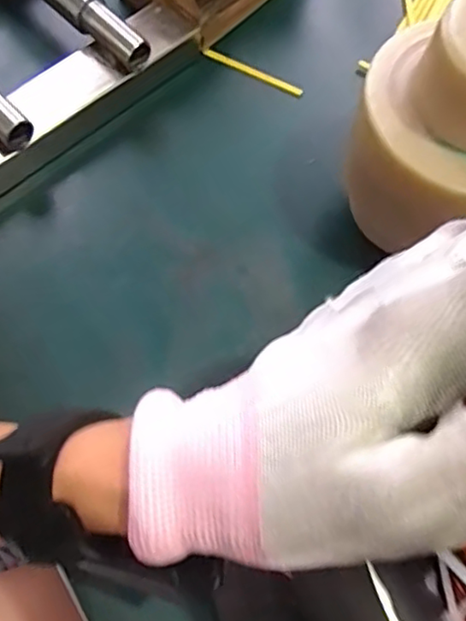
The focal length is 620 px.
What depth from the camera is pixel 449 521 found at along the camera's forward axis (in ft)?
0.459

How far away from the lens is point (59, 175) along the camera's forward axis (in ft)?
1.297

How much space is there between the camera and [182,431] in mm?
179

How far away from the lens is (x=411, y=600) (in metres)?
0.174

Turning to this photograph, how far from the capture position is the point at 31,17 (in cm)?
45.6

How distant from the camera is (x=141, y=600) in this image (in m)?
0.286

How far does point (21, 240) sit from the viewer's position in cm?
37.8

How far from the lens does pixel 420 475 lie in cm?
13.9

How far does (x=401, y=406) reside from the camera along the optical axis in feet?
0.497
